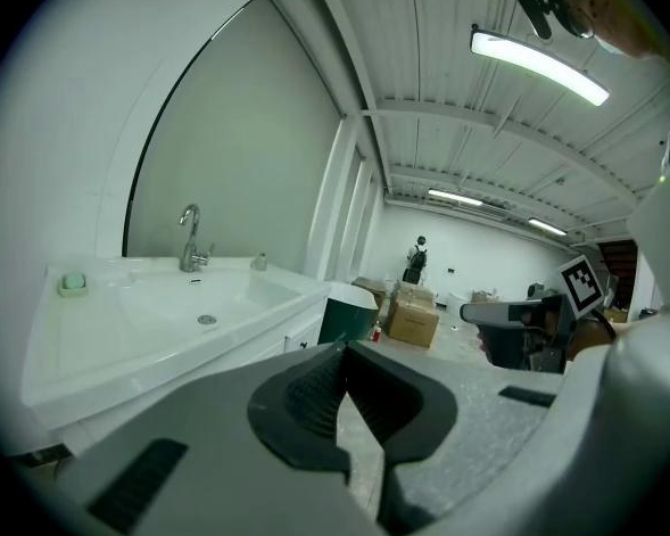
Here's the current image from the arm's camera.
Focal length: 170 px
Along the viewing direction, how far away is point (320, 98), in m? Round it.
1.21 meters
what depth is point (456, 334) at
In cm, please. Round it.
259 centimeters
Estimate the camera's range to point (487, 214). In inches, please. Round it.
132 inches
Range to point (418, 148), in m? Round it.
2.35 meters
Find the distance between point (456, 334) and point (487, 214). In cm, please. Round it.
316 centimeters
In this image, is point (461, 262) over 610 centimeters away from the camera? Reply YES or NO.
NO
